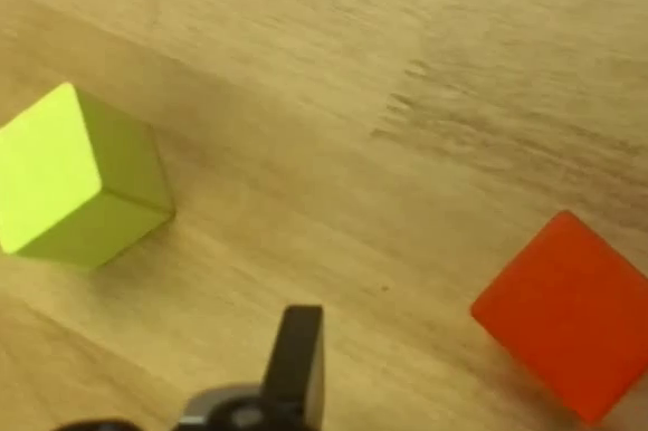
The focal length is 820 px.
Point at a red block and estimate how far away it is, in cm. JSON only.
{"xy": [582, 318], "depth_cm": 15.6}
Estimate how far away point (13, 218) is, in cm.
18.6
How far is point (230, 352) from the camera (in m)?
0.206
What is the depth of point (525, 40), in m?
0.199
